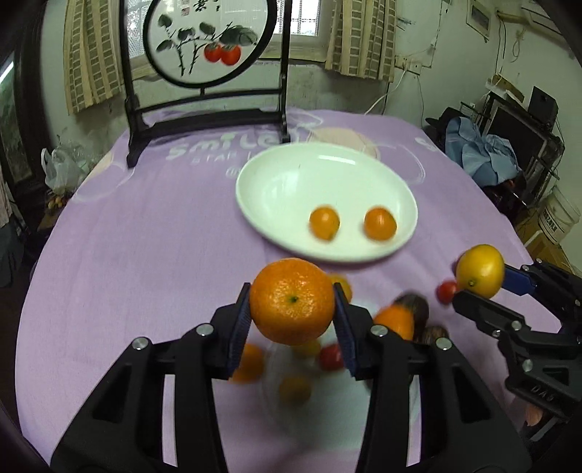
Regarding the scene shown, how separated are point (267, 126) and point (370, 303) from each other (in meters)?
0.444

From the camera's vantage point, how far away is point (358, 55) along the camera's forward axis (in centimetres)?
67.0

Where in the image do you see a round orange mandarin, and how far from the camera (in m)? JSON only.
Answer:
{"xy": [291, 301], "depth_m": 0.094}

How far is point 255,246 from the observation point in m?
0.257

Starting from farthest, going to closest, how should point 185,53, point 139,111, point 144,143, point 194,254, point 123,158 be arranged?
1. point 144,143
2. point 123,158
3. point 139,111
4. point 185,53
5. point 194,254

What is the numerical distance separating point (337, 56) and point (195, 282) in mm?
986

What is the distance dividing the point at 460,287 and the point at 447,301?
0.425ft

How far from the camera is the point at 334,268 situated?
24.6 centimetres

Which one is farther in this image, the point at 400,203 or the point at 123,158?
the point at 123,158

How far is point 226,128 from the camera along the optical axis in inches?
18.38

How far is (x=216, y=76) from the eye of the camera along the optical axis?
34.6 centimetres

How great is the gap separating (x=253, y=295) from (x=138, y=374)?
6.4 cm

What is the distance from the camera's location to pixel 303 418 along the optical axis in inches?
5.47

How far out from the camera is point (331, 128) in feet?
1.573

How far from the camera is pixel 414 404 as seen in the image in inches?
5.53

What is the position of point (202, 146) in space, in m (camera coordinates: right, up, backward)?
(-0.183, 0.175, -0.412)

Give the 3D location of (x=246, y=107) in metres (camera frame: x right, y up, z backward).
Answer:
(-0.220, 0.608, -0.963)

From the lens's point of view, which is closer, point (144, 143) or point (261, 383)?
point (261, 383)
